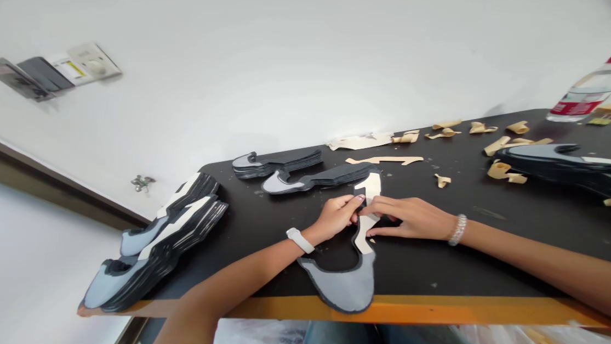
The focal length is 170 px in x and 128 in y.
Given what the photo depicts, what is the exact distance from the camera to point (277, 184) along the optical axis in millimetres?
458

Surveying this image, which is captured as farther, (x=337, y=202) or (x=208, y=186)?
(x=208, y=186)

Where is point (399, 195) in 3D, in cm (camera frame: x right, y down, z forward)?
(20.1, 6.7, 39.7)

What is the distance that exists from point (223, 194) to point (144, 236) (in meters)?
0.227

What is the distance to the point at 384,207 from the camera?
285mm

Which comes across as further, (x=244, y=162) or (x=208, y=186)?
(x=244, y=162)

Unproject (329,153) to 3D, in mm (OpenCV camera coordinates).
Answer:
(82, -84, 630)

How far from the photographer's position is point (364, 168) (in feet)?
1.553

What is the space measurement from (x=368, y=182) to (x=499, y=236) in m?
0.191

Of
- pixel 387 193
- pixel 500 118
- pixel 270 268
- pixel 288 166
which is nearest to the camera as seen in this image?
pixel 270 268

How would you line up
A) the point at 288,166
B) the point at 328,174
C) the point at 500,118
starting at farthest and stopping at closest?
the point at 500,118
the point at 288,166
the point at 328,174

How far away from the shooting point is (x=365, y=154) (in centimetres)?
57.0

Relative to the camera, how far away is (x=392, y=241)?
0.307 m

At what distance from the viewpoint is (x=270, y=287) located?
0.267m

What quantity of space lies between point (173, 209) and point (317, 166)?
0.426 meters

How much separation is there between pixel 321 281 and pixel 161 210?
0.398m

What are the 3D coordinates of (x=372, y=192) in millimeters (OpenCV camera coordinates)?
(128, 53, 348)

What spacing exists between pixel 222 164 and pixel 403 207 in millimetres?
702

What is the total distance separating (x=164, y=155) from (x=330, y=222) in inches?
35.67

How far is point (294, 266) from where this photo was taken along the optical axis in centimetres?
29.5

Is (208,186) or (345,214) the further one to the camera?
(208,186)

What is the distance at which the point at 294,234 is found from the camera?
0.280 meters

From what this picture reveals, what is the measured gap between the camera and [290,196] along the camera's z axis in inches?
17.74
